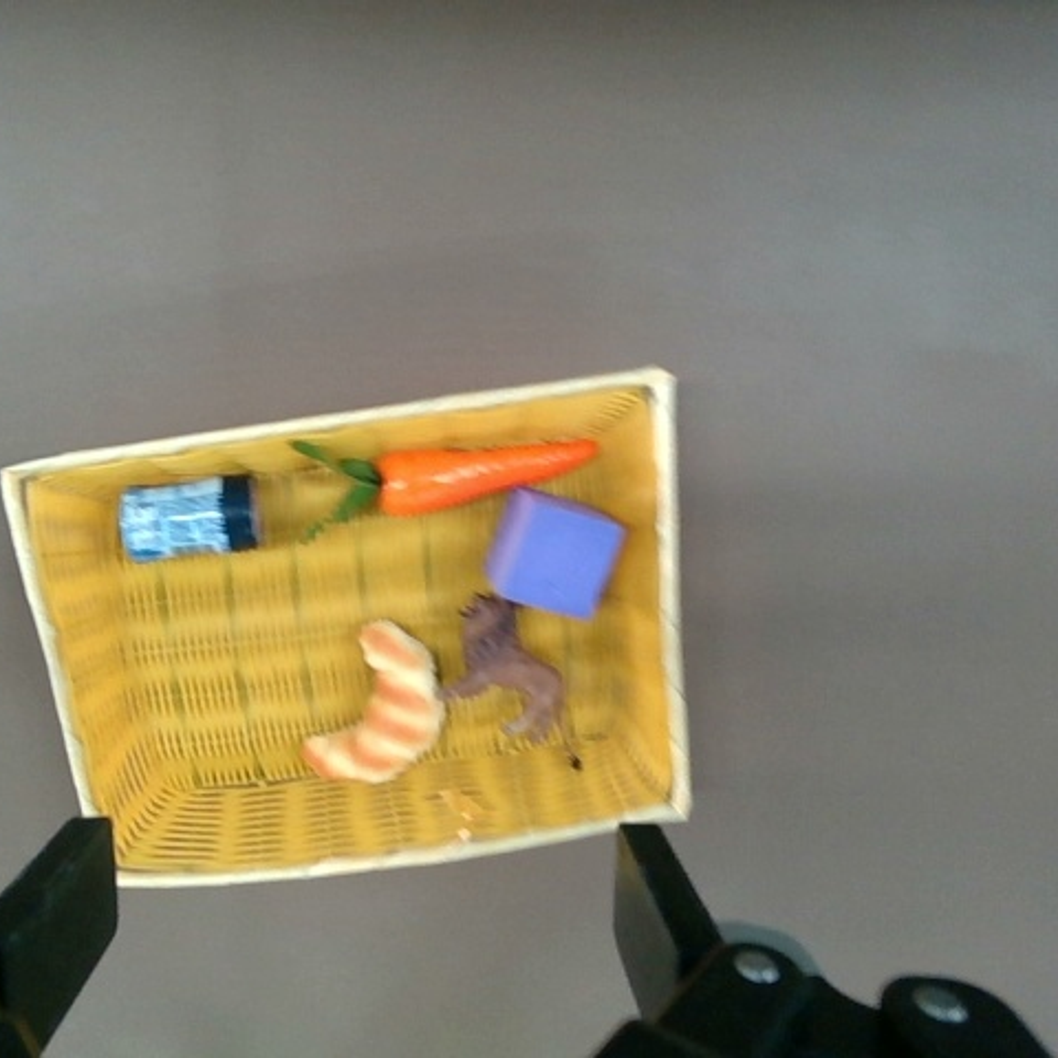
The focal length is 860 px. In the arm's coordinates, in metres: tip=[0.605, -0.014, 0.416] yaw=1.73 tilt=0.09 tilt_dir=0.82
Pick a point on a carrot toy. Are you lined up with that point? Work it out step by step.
Carrot toy: pixel (417, 479)
Spot straight below the gripper: (374, 510)
Error right in the picture ~ 0.027 m
Error up in the picture ~ 0.024 m
Picture right, in the arm's axes = (cos(yaw), sin(yaw)) = (cos(1.73), sin(1.73)) = (-0.159, 0.987)
Picture up, in the arm's axes = (-sin(yaw), cos(yaw)) = (-0.987, -0.159)
Move = error right * picture right + error up * picture up = 0.027 * (-0.159, 0.987) + 0.024 * (-0.987, -0.159) = (-0.028, 0.023) m
New position = tip + move = (0.605, -0.014) + (-0.028, 0.023) = (0.577, 0.009) m
Length of the move = sqrt((-0.028)**2 + 0.023**2) = 0.036 m
Lined up (within 0.02 m)? 0.036 >= 0.02, so no
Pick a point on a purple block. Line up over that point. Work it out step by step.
Purple block: pixel (554, 549)
Spot straight below the gripper: (374, 510)
Error right in the picture ~ 0.107 m
Error up in the picture ~ -0.017 m
Picture right, in the arm's axes = (cos(yaw), sin(yaw)) = (cos(1.73), sin(1.73)) = (-0.159, 0.987)
Picture up, in the arm's axes = (-sin(yaw), cos(yaw)) = (-0.987, -0.159)
Move = error right * picture right + error up * picture up = 0.107 * (-0.159, 0.987) + (-0.017) * (-0.987, -0.159) = (0.000, 0.108) m
New position = tip + move = (0.605, -0.014) + (0.000, 0.108) = (0.605, 0.094) m
Length of the move = sqrt(0.000**2 + 0.108**2) = 0.108 m
Lined up before the move (within 0.02 m)? 0.108 >= 0.02, so no
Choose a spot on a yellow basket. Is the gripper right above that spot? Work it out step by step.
Yellow basket: pixel (197, 666)
Spot straight below the gripper: (374, 510)
Error right in the picture ~ -0.123 m
Error up in the picture ~ -0.105 m
Picture right, in the arm's axes = (cos(yaw), sin(yaw)) = (cos(1.73), sin(1.73)) = (-0.159, 0.987)
Picture up, in the arm's axes = (-sin(yaw), cos(yaw)) = (-0.987, -0.159)
Move = error right * picture right + error up * picture up = -0.123 * (-0.159, 0.987) + (-0.105) * (-0.987, -0.159) = (0.123, -0.105) m
New position = tip + move = (0.605, -0.014) + (0.123, -0.105) = (0.728, -0.119) m
Length of the move = sqrt(0.123**2 + (-0.105)**2) = 0.162 m
Lined up (within 0.02 m)? 0.162 >= 0.02, so no
